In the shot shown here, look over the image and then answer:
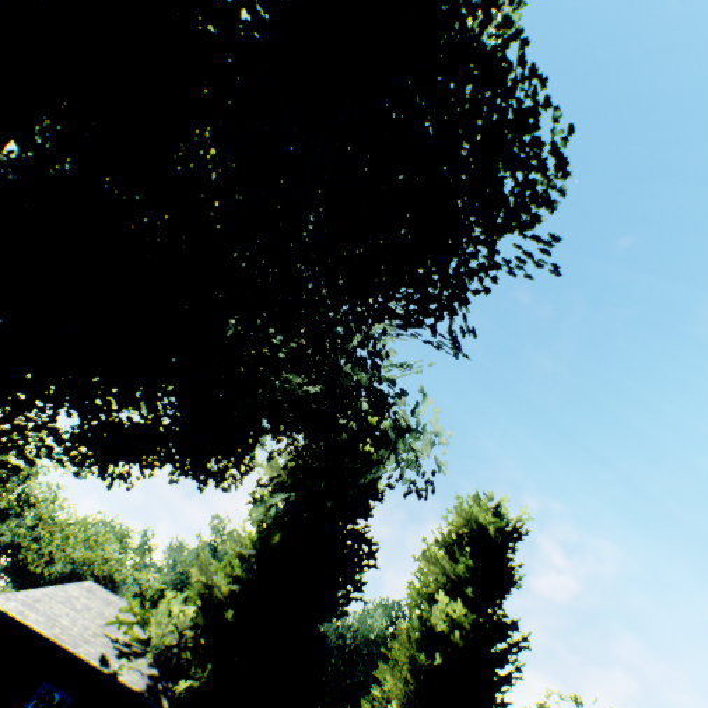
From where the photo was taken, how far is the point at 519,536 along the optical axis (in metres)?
32.1

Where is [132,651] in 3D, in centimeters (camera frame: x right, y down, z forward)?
(-749, 1014, 1492)

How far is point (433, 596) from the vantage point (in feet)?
94.9

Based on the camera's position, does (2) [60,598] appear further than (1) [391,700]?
No

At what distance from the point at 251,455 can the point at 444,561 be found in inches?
758

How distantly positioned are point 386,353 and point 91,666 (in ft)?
41.3

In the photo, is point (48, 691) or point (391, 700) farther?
point (391, 700)

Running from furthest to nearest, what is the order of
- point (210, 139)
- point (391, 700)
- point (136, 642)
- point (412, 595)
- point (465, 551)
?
point (465, 551) → point (412, 595) → point (391, 700) → point (210, 139) → point (136, 642)

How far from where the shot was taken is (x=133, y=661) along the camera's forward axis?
14.3 meters

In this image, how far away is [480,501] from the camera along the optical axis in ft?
107

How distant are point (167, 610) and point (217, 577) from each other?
3955 mm

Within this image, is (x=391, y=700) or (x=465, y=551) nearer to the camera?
(x=391, y=700)

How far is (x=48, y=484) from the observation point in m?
57.2

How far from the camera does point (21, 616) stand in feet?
44.0

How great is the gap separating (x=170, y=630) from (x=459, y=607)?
57.1 feet

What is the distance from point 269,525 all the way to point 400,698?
46.0 ft

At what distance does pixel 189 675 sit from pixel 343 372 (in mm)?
11370

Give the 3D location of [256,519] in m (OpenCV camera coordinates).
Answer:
(-4.17, 7.27, 19.20)

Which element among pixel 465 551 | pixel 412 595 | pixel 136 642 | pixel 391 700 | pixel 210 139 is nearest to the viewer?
pixel 136 642

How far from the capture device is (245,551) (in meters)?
17.6

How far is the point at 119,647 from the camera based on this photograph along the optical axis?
1474 centimetres

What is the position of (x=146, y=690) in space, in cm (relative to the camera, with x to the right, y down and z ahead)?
(-610, 996, 1288)

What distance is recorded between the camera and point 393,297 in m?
12.4
